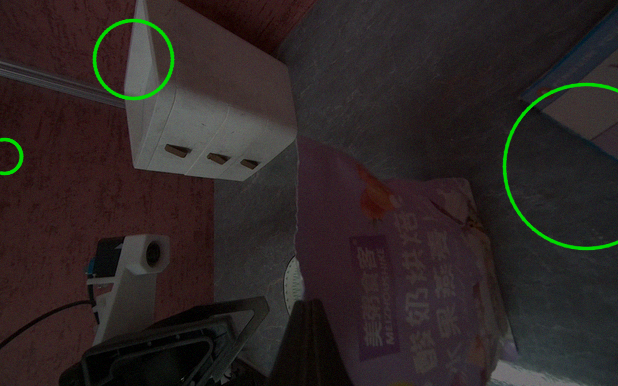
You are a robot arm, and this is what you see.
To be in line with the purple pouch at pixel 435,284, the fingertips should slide 3.0 inches to the right.
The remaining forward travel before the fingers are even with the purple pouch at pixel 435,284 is 1.2 inches.
